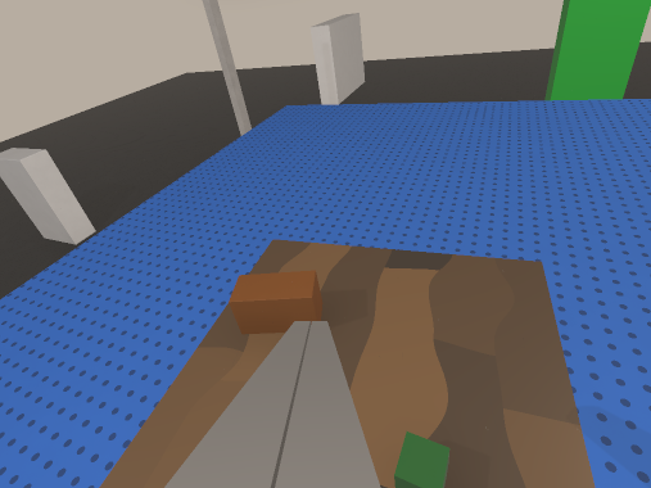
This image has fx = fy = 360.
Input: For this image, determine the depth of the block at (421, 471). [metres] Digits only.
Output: 0.215
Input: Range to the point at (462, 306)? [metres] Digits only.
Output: 0.337
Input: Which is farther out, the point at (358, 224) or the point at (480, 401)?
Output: point at (358, 224)
